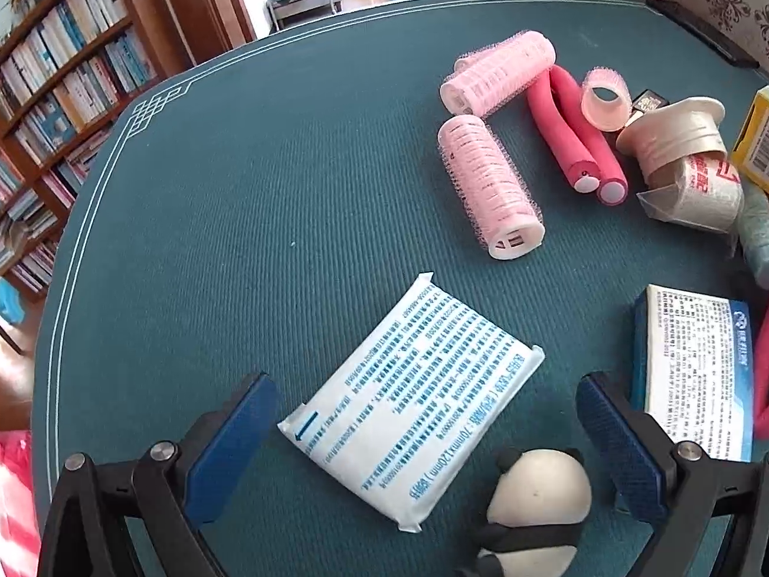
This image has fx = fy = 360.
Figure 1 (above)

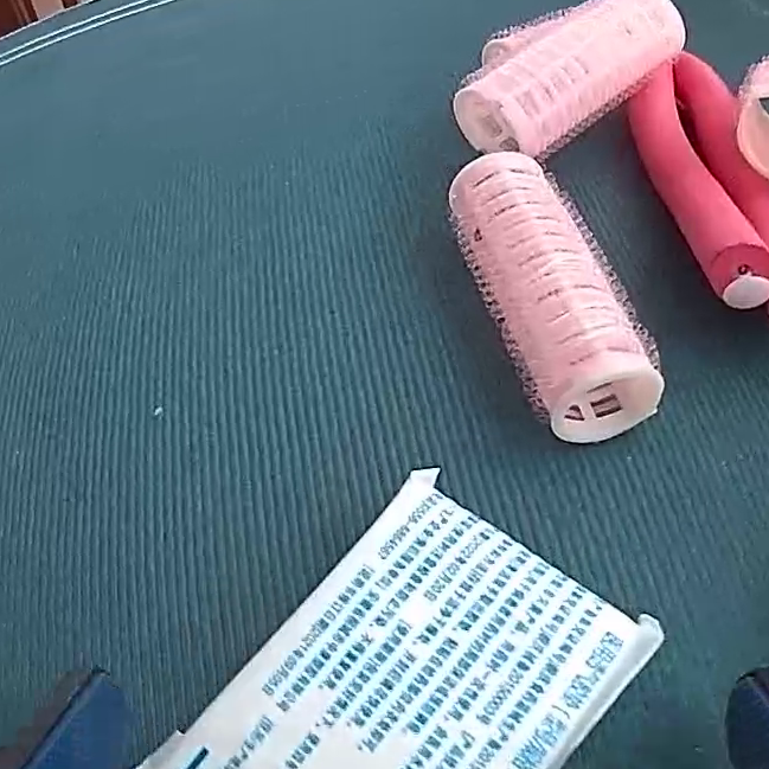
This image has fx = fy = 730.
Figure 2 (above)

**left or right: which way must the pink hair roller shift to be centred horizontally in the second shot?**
Left

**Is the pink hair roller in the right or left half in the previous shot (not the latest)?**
Right

